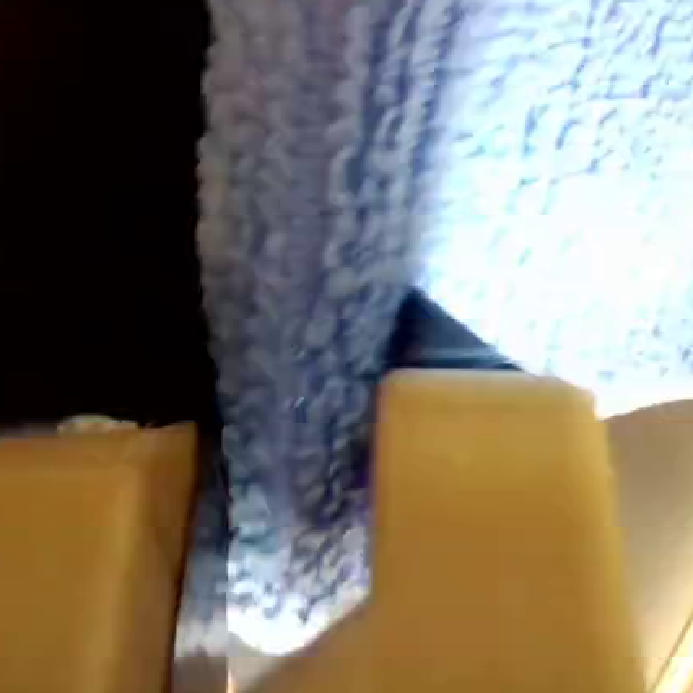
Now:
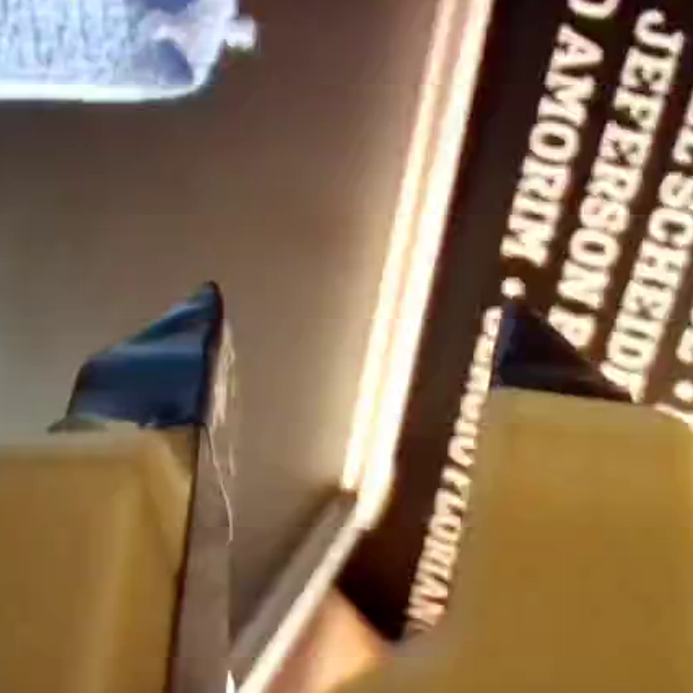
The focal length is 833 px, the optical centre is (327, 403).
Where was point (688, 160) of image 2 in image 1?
out of view
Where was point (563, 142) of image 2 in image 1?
out of view
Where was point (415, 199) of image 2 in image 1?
out of view
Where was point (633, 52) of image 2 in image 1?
out of view
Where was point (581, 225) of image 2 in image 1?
out of view
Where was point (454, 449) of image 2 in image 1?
out of view
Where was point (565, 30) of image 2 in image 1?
out of view
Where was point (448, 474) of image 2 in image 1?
out of view
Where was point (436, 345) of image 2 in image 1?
out of view
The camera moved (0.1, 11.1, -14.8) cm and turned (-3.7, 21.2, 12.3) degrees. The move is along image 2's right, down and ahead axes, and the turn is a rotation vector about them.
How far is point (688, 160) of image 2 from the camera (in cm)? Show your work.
In image 1: out of view, so can't triangulate
Depth ≈ 51.1 cm
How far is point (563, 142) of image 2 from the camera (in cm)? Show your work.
In image 1: out of view, so can't triangulate
Depth ≈ 53.5 cm
